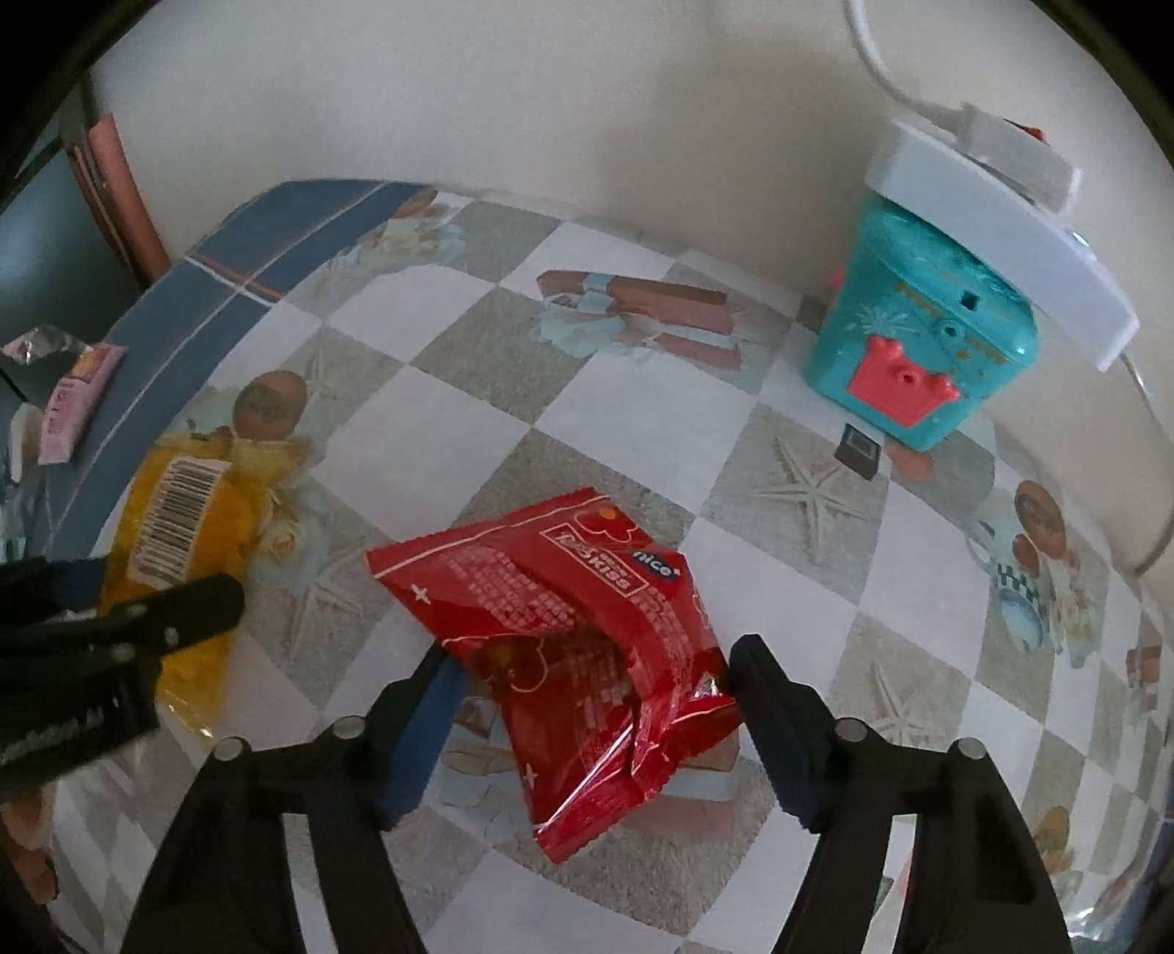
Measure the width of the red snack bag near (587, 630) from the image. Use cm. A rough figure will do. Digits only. 6
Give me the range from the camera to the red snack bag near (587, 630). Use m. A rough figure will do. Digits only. 0.09
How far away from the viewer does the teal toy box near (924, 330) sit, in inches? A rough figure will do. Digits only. 4
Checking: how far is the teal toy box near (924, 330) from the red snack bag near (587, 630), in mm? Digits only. 142
